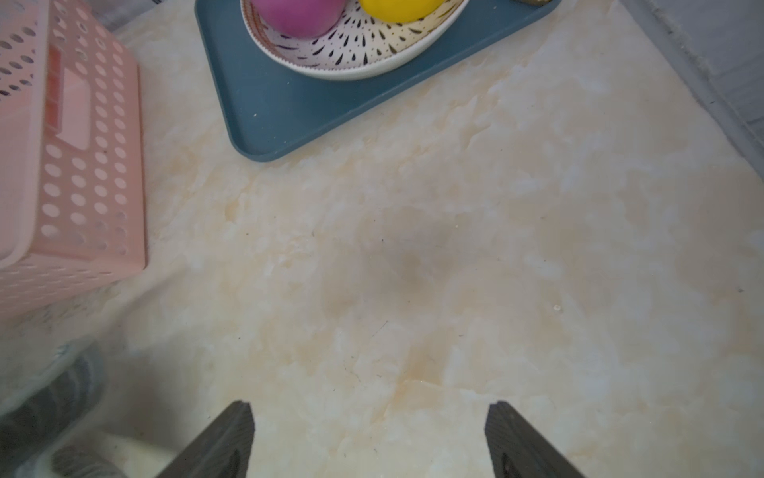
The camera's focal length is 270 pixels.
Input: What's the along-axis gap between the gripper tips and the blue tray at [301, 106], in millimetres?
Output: 200 mm.
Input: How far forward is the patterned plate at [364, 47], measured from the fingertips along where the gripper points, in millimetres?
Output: 205 mm.
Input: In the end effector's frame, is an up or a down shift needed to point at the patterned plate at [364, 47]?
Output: Up.
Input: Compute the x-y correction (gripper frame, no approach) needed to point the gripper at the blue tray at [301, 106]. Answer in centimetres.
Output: 7.1 cm to the left and 8.6 cm up.
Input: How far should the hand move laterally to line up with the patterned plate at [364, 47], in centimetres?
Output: 1.4 cm to the left.
